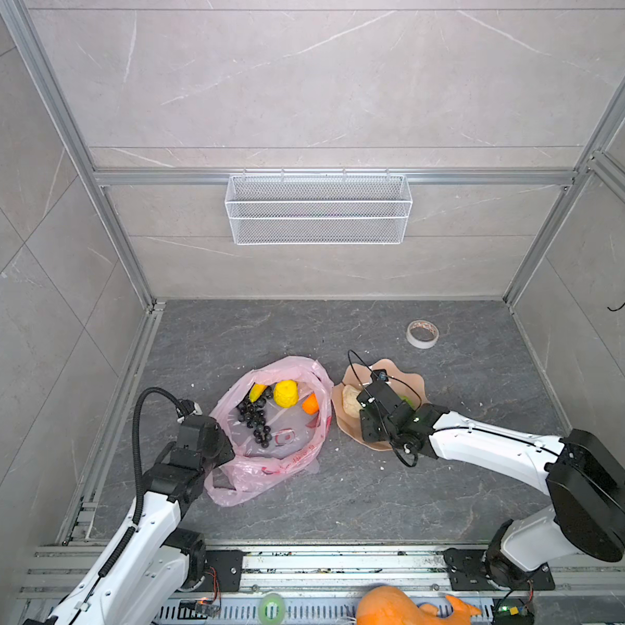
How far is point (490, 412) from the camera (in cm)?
98.4
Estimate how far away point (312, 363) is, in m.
0.91
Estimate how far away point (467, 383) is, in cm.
103.8
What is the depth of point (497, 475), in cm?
88.1
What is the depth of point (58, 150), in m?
0.85
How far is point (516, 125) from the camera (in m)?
0.85
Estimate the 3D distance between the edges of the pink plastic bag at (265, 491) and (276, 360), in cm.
29.9
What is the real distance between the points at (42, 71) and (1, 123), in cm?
15.5
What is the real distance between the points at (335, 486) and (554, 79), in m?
0.99
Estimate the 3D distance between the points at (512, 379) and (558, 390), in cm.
15.3
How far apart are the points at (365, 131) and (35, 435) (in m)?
0.95
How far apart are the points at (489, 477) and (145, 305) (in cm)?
111.2
